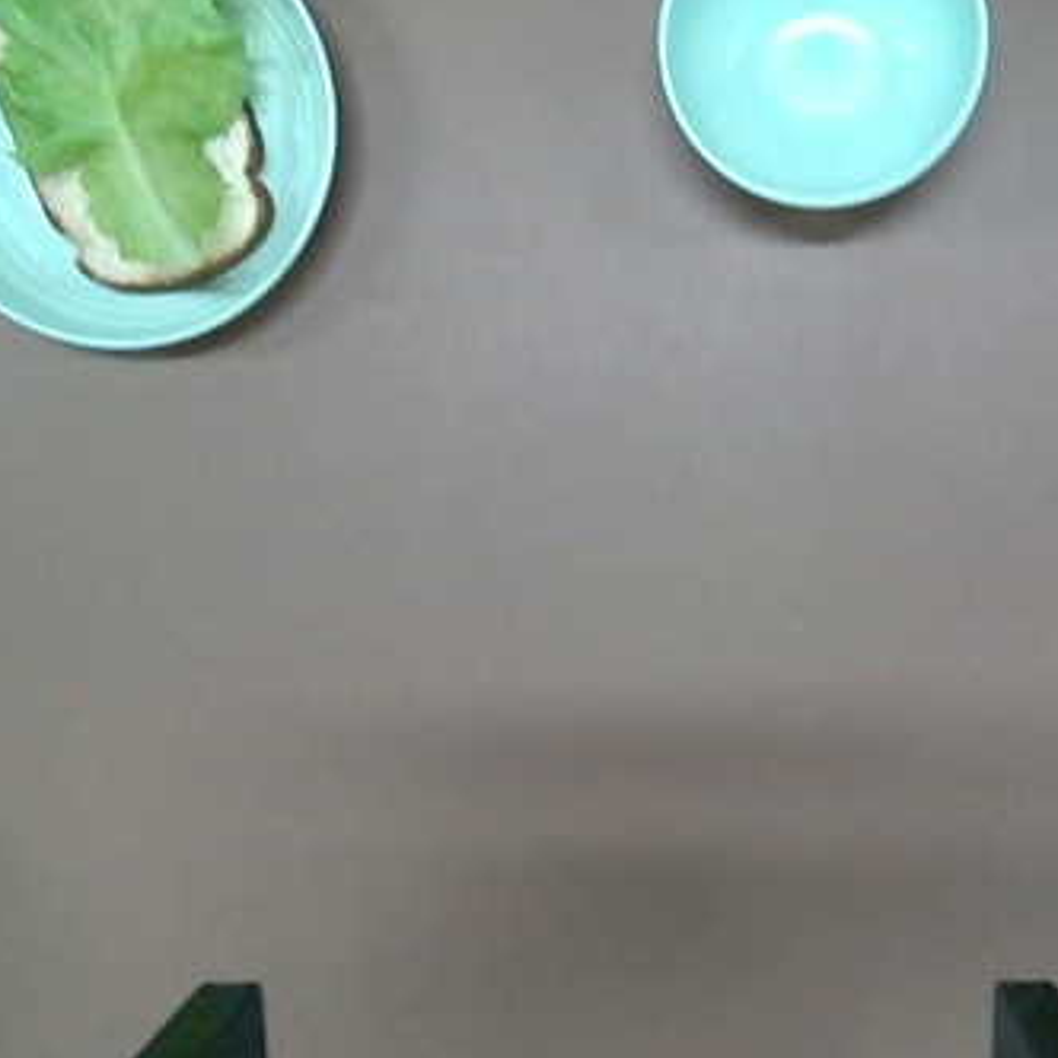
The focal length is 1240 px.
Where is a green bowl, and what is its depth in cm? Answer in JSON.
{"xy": [823, 36], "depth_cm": 54.5}
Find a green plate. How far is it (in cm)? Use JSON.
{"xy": [291, 68], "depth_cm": 55.2}
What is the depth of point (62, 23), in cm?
52.6
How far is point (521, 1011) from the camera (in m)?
0.60
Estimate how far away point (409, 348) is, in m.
0.57
